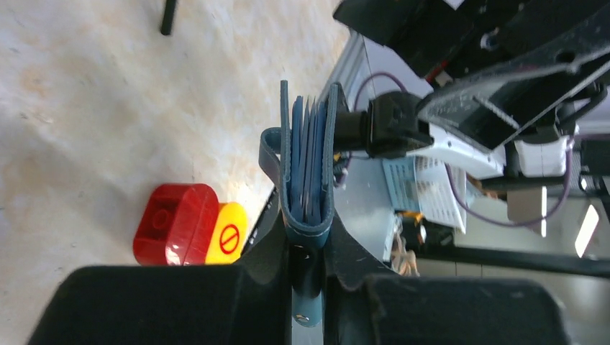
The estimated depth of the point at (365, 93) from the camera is 69.9 cm.
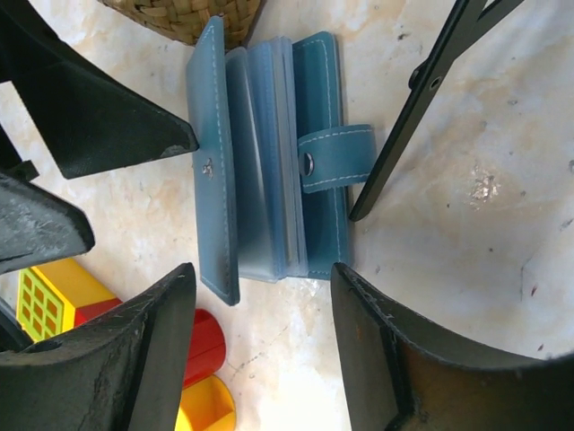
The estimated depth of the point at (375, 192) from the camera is 14.6 cm.
